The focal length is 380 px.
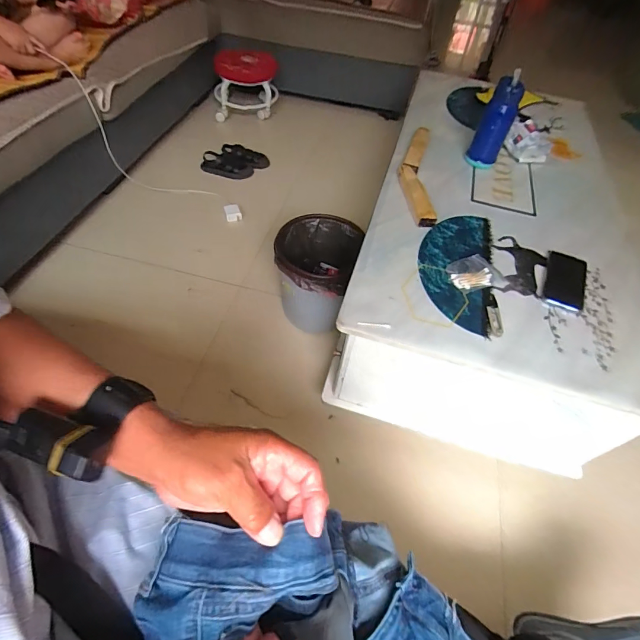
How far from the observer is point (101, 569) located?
347 millimetres

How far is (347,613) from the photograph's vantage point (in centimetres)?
32.0

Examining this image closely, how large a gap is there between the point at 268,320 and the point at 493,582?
0.853m

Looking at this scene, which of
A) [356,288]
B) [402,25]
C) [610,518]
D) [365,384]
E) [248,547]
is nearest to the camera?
[248,547]

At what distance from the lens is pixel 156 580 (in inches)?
12.22

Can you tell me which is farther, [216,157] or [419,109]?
[216,157]

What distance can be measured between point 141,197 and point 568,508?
165.1cm

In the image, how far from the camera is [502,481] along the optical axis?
0.903 m

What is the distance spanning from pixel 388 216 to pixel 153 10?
1.389 m

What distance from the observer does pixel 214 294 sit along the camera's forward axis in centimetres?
123.5

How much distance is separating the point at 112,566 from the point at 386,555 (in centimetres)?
27.6

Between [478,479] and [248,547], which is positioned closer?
[248,547]

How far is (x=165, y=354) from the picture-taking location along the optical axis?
1109mm

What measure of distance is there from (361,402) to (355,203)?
3.201 ft

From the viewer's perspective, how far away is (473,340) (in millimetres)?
673

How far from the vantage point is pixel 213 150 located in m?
1.654

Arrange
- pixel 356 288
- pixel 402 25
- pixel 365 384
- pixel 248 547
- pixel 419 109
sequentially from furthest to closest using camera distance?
pixel 402 25
pixel 419 109
pixel 365 384
pixel 356 288
pixel 248 547

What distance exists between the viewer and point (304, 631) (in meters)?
0.304

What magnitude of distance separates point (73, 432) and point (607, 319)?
0.874 metres

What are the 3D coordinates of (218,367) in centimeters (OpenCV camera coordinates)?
(-29.3, 13.7, 110.4)

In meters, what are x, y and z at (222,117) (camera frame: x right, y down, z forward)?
(-0.484, -1.007, 1.889)

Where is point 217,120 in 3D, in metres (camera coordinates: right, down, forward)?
(-0.509, -0.995, 1.895)

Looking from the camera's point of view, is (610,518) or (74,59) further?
(74,59)
